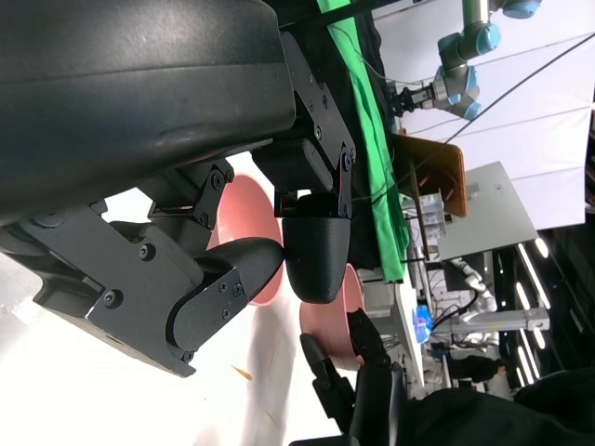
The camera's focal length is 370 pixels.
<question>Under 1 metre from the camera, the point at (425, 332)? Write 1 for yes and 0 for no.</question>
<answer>0</answer>
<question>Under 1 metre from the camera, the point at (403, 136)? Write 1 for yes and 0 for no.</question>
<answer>0</answer>
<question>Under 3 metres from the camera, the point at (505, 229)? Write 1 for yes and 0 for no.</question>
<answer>1</answer>
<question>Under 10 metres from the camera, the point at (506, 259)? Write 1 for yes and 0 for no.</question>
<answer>1</answer>
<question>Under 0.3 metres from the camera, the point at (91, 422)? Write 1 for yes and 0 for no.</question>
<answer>1</answer>
